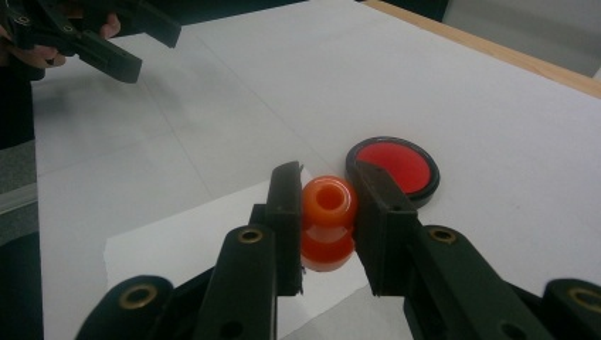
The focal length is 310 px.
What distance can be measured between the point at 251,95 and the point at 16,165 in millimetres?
1387

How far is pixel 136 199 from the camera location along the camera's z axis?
0.223 meters

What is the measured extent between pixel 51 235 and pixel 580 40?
70.41 inches

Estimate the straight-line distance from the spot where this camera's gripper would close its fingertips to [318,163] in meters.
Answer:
0.139

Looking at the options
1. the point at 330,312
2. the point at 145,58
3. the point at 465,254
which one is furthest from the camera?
the point at 145,58

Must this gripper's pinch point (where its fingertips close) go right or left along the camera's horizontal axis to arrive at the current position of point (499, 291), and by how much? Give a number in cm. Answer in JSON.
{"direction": "right", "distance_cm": 2.6}

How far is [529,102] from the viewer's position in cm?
31.8

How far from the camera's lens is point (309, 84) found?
1.121 ft

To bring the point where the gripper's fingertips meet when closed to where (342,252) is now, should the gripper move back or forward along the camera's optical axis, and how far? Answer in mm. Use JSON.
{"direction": "back", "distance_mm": 18}

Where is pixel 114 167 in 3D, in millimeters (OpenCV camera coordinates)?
(-149, -1, 246)

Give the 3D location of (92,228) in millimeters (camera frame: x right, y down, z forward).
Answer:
(-138, 40, 205)

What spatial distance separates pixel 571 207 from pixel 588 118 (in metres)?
0.140

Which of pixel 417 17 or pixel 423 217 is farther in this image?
pixel 417 17

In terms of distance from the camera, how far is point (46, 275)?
0.181 m

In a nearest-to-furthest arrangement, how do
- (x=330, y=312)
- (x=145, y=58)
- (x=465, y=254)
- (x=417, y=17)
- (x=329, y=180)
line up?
(x=465, y=254) < (x=329, y=180) < (x=330, y=312) < (x=145, y=58) < (x=417, y=17)

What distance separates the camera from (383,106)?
31.0 cm

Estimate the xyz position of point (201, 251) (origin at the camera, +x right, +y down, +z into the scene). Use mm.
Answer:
(-61, 51, 193)

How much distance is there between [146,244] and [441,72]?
35.3cm

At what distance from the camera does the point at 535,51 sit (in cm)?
138.4

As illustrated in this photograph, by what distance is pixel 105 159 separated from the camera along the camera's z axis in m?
0.253

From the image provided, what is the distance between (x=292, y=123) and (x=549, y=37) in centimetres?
159.4

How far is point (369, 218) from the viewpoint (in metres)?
0.081

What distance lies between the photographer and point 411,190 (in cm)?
21.4

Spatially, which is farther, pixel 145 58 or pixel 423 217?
pixel 145 58

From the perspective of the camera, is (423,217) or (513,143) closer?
(423,217)

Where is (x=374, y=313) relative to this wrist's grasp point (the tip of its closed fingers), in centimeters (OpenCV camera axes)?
(3.2, 7.2, 5.4)

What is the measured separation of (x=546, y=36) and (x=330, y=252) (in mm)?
1739
